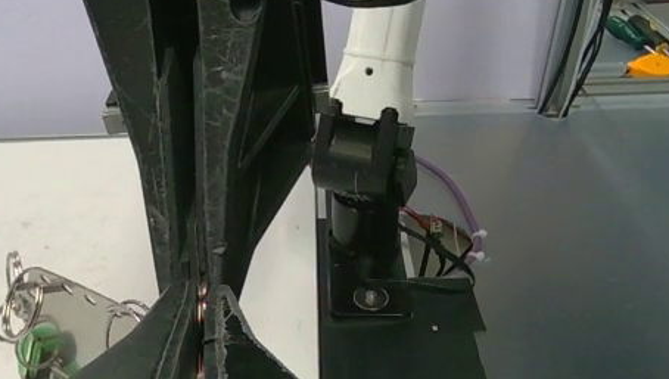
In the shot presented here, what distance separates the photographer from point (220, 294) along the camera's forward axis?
13.0cm

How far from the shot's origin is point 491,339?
549 mm

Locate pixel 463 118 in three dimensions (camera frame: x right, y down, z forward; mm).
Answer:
(159, -89, 859)

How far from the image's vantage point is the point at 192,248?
160 millimetres

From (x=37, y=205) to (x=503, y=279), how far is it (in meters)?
0.504

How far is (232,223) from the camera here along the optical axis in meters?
0.157

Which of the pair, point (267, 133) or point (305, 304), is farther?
point (305, 304)

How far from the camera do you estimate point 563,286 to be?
0.604 m

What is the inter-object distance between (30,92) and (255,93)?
0.804 meters

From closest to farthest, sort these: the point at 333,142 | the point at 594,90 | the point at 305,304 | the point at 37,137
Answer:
1. the point at 333,142
2. the point at 305,304
3. the point at 37,137
4. the point at 594,90

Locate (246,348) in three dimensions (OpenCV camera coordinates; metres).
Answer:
(-0.014, 0.025, 0.098)

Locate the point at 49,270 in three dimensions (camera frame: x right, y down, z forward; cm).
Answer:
(-28.8, 8.2, 60.6)

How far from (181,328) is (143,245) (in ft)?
1.839

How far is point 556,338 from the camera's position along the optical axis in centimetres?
55.2

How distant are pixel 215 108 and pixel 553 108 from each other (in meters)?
0.763

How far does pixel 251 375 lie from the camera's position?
8.8 cm

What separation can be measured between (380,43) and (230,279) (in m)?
0.396

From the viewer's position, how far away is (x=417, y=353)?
0.529 metres

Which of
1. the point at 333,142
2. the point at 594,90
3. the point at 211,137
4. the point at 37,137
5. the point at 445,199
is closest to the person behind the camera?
the point at 211,137

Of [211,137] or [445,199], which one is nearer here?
[211,137]

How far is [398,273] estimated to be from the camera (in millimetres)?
601

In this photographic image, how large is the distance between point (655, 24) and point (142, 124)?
1129 mm
